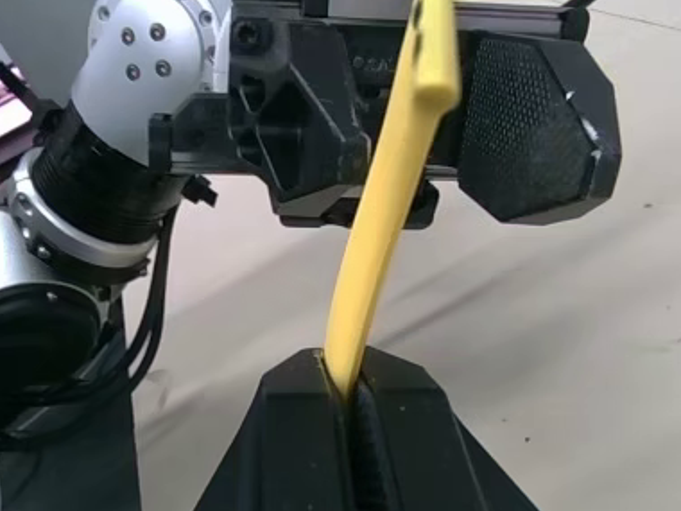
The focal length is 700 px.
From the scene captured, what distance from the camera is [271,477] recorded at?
0.06m

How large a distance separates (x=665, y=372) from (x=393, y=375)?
0.22 meters

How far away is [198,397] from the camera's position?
14.18 inches

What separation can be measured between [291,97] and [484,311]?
214 millimetres

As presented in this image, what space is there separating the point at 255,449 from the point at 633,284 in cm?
26.9

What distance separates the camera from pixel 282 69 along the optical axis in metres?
0.13

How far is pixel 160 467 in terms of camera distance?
0.33 meters

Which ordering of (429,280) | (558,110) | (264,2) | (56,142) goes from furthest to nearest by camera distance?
(429,280) → (56,142) → (264,2) → (558,110)

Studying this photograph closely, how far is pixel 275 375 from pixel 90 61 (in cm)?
20.2

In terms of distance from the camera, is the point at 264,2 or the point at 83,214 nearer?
the point at 264,2

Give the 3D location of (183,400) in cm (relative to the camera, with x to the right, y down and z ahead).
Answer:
(-8.3, 7.7, 36.2)

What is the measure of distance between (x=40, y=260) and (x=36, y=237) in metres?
0.01

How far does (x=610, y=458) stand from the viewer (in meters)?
0.24

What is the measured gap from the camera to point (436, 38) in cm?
7.6

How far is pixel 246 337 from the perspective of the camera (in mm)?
383

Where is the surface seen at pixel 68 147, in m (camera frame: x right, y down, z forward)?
(-0.104, -0.041, 0.263)

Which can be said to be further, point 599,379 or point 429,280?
point 429,280

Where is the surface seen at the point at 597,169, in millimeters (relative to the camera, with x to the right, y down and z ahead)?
(34, -11, 99)

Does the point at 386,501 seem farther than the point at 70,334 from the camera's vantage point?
No

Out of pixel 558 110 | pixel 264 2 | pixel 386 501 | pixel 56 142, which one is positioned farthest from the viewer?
pixel 56 142

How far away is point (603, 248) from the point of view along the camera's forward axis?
32.9 cm

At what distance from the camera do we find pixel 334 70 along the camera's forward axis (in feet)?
0.41

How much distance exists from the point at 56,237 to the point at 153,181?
0.154ft
